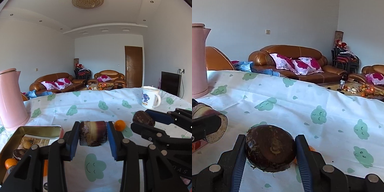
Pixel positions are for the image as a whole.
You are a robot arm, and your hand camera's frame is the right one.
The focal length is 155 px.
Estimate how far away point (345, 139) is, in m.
0.301
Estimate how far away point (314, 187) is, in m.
0.067
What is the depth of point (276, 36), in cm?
302.9
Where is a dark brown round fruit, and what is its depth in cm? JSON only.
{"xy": [270, 148], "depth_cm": 10.3}
